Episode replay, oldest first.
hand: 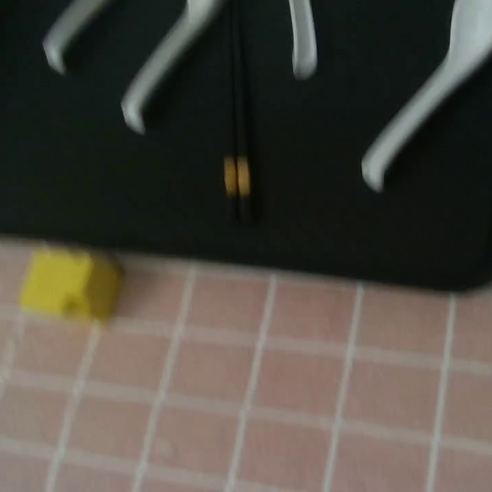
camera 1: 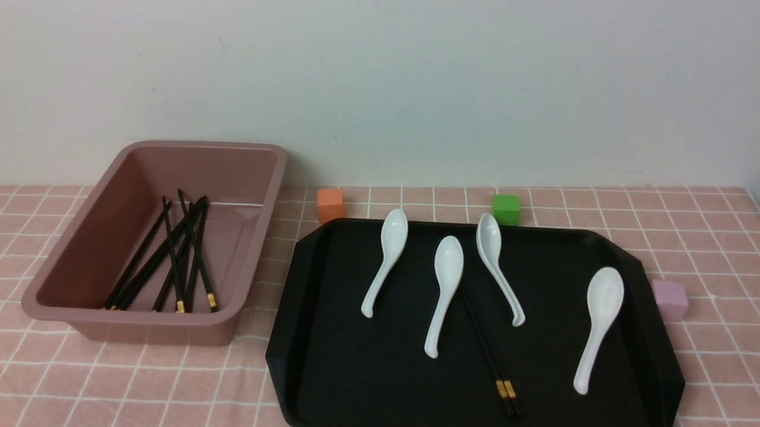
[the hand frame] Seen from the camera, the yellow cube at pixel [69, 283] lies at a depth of 35 cm.
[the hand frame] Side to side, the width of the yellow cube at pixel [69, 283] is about 5 cm.
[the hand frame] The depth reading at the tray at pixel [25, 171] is 41 cm.
